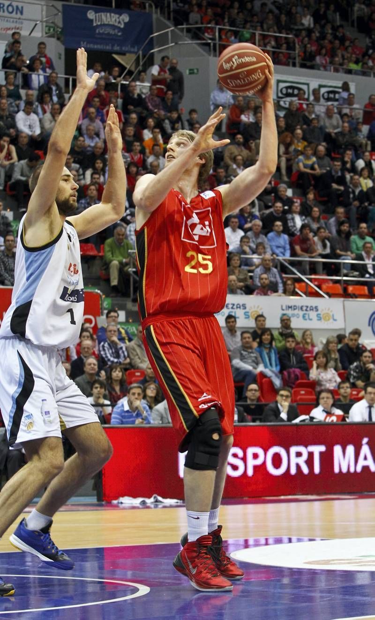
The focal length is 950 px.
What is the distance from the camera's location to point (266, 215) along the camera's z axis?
64.0ft

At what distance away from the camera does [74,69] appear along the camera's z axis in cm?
2525

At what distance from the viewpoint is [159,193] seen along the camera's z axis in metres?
5.02

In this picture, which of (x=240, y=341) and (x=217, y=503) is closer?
(x=217, y=503)

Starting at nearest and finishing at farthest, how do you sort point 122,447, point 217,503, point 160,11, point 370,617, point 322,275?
1. point 370,617
2. point 217,503
3. point 122,447
4. point 322,275
5. point 160,11

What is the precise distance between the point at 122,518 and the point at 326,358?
23.6 feet

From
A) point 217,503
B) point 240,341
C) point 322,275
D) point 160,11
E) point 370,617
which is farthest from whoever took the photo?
point 160,11

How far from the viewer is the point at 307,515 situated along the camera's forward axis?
9.12 meters

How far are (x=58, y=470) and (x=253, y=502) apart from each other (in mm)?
6470

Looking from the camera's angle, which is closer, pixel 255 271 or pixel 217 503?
pixel 217 503

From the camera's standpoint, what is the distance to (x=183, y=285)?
511 centimetres

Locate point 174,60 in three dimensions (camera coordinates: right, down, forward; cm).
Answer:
(-31, -603, 2289)

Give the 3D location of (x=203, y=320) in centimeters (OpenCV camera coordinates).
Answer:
(9, 6, 521)

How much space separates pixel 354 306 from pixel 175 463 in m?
7.55

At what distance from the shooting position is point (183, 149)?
544 cm

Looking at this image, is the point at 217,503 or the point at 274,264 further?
the point at 274,264

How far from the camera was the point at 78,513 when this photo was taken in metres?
9.99

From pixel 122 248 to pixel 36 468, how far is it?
12.0 m

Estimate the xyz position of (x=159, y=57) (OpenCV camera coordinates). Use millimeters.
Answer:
(-746, -6642, 24875)

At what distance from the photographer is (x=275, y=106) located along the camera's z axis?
78.2 ft

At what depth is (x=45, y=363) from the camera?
5035mm

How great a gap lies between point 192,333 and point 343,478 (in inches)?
307

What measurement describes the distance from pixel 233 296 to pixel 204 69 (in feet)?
32.7
